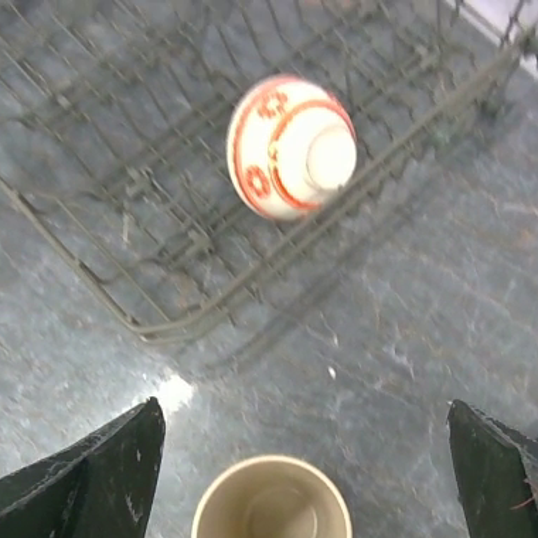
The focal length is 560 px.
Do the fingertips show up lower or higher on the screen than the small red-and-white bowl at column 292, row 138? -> lower
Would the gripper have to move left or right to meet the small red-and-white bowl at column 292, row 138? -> left
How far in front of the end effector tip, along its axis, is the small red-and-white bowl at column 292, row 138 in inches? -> 11.5
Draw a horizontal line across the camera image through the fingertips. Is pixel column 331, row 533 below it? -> yes
